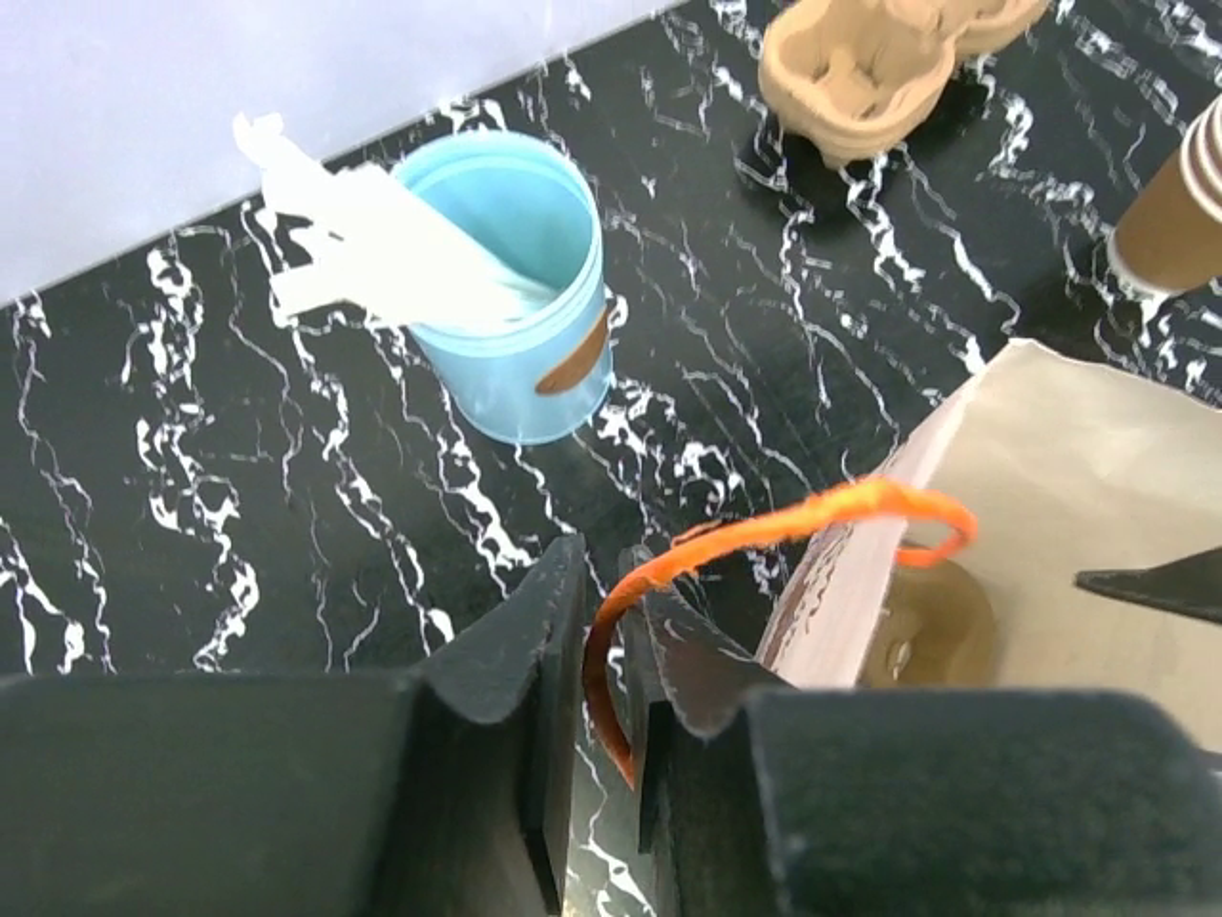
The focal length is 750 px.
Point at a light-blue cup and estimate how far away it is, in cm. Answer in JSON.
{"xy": [506, 186], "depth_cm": 37.6}
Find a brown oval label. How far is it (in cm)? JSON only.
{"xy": [575, 367], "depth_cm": 38.5}
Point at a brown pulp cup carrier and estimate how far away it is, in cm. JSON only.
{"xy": [854, 71], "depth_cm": 50.2}
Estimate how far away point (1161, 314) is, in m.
0.477
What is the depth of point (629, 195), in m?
0.513
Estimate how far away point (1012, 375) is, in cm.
21.2
